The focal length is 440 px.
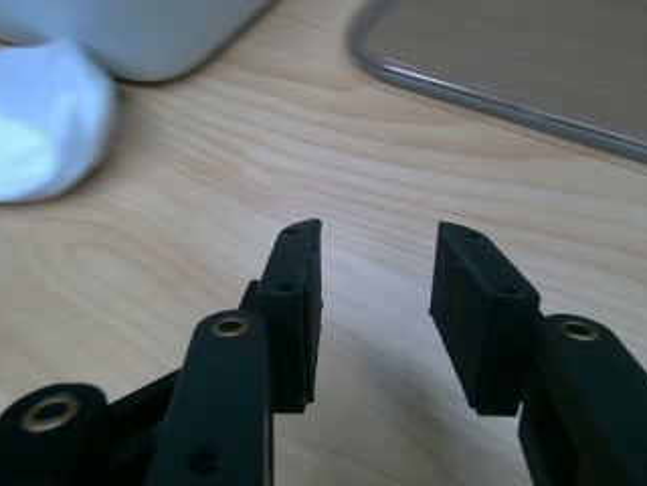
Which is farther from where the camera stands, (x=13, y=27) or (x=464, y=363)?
(x=13, y=27)

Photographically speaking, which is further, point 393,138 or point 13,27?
point 13,27

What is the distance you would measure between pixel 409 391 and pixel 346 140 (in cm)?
10.2

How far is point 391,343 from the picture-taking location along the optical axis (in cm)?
13.1

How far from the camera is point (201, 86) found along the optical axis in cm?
20.7

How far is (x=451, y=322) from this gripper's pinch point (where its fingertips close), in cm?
2.8

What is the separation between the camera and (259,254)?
0.501 ft

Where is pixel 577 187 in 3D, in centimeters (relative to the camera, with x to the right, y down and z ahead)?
(9.2, -2.0, 15.5)

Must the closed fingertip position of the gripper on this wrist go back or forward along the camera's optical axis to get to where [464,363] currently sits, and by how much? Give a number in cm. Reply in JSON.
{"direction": "back", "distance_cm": 3.0}

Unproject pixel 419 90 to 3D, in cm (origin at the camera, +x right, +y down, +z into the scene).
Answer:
(4.2, -6.7, 19.1)

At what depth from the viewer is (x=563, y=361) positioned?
60mm

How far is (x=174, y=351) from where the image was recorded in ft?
0.448

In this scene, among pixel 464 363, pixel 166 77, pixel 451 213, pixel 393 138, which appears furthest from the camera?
pixel 166 77

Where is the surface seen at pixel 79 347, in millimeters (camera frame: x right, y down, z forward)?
(-76, 33, 141)

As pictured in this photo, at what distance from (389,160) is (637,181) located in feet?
0.296

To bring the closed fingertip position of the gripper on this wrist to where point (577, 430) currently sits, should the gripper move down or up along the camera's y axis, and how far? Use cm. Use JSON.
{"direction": "down", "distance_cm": 1.7}

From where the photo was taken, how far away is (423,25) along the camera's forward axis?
0.215 metres

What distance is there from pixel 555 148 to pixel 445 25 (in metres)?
0.091

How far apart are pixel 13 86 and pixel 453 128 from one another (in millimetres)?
187

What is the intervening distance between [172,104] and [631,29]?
0.216 m

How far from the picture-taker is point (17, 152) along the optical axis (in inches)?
7.20

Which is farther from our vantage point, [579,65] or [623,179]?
[579,65]

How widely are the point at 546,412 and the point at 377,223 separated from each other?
0.097 meters

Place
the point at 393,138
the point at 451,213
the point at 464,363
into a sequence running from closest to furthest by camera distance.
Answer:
1. the point at 464,363
2. the point at 451,213
3. the point at 393,138

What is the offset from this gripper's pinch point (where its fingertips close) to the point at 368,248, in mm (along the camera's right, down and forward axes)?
(2, -5, 38)

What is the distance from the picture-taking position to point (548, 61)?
0.629 feet

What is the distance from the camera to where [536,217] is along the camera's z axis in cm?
14.9
